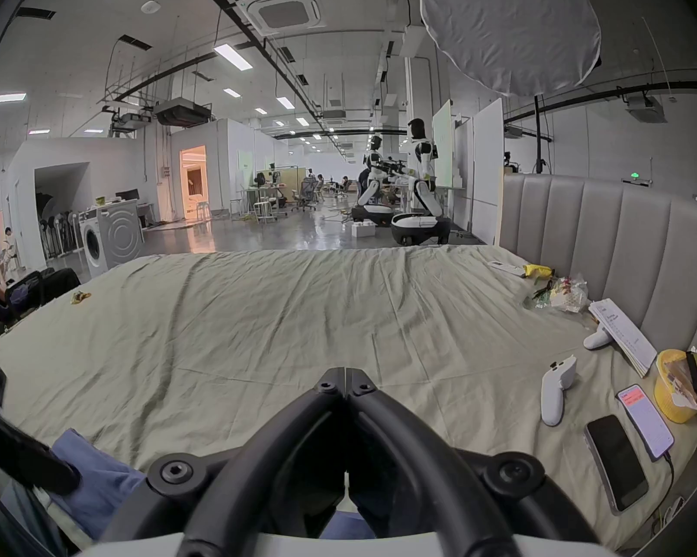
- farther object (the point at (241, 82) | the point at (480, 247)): The point at (241, 82)
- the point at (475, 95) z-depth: 5.01 meters
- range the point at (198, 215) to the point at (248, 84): 4.22 meters
